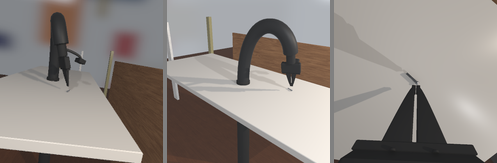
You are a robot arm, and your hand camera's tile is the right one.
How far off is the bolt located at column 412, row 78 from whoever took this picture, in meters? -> 0.157 meters.
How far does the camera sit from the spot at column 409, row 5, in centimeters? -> 12.0 centimeters.
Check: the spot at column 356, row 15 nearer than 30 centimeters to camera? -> Yes.
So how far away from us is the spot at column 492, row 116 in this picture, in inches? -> 8.6 inches.
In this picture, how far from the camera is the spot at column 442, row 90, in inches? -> 7.0 inches.
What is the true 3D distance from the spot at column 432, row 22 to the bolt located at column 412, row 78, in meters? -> 0.123 meters.
